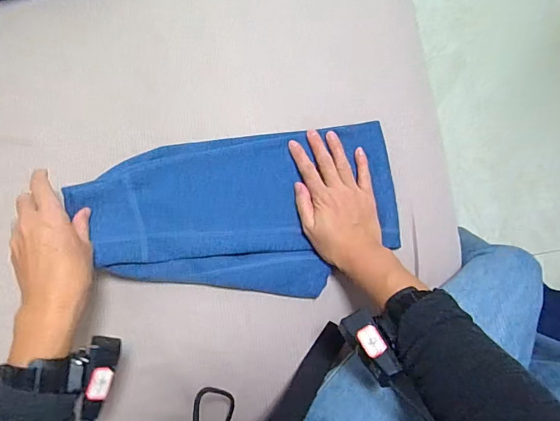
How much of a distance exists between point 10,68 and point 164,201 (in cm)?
28.5

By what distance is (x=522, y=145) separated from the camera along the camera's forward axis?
100.4cm

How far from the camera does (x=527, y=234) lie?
1022 mm

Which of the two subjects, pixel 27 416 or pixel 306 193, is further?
pixel 306 193

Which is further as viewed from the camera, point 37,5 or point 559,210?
point 559,210

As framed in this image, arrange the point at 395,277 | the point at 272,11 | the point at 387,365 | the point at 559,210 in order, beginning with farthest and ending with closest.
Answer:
1. the point at 559,210
2. the point at 272,11
3. the point at 395,277
4. the point at 387,365

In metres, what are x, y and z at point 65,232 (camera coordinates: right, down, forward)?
(-0.208, 0.021, 0.379)

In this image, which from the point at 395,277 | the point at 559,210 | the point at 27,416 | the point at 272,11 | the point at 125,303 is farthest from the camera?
the point at 559,210

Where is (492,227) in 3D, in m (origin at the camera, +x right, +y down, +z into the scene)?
(0.529, 0.042, 1.025)

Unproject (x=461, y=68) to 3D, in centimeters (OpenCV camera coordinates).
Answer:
(46.7, -36.5, 103.9)

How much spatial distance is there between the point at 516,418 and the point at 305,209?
27.4 cm

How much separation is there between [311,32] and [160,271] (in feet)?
1.21

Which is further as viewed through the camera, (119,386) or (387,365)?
(119,386)

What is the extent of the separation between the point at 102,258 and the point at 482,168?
0.94 m

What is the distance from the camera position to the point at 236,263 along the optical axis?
0.47 meters

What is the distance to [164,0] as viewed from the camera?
0.53m

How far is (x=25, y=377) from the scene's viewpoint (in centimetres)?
32.3

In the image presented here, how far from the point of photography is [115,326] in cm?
46.5

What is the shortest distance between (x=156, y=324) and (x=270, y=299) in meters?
0.14

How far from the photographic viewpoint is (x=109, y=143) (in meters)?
0.56

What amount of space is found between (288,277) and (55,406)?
261 mm

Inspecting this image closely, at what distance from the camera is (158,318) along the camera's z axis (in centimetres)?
47.6

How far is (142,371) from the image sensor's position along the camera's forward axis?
46.7 centimetres
